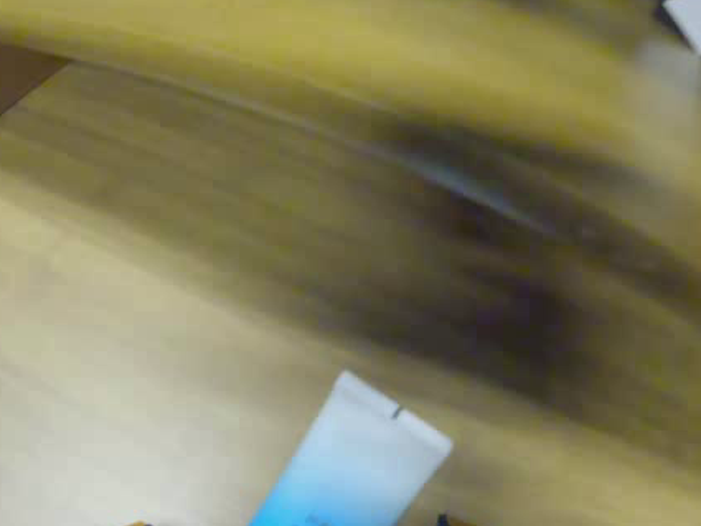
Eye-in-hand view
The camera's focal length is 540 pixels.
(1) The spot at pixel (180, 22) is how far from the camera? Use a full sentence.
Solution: The spot at pixel (180, 22) is at a depth of 11.1 centimeters.
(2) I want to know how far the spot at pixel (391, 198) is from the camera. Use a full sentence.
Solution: The image puts the spot at pixel (391, 198) at a depth of 24.2 centimeters.
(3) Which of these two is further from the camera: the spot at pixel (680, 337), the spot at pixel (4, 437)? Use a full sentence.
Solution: As for the spot at pixel (680, 337) and the spot at pixel (4, 437), the farther away is the spot at pixel (680, 337).
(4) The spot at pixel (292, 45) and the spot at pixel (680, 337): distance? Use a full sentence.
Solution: The segment joining the spot at pixel (292, 45) and the spot at pixel (680, 337) has a length of 23.8 centimeters.
